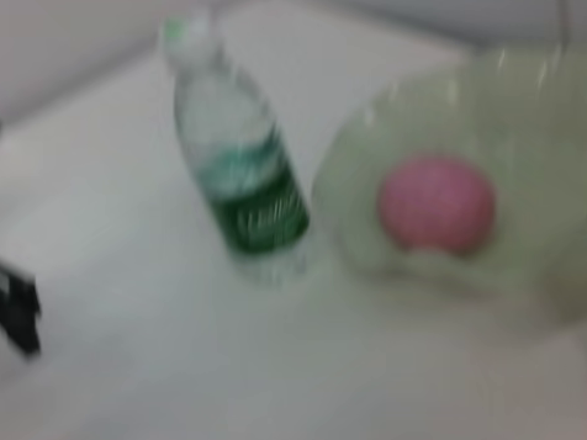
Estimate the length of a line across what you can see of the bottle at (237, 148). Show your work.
Physical span ≈ 5.7 cm
Endpoints: (187, 166), (280, 133)
Span in pixels = √((280 − 187)² + (166 − 133)²) = 99 px
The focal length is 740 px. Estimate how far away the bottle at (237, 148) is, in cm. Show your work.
Depth = focal length × physical span ÷ span in pixels = 740 × 5.7 ÷ 99 = 42.6 cm
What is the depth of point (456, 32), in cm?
64.0
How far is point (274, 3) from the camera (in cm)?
83.5
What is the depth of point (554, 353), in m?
0.375
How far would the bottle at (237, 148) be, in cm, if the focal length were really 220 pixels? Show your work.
Depth = focal length × physical span ÷ span in pixels = 220 × 5.7 ÷ 99 = 12.7 cm
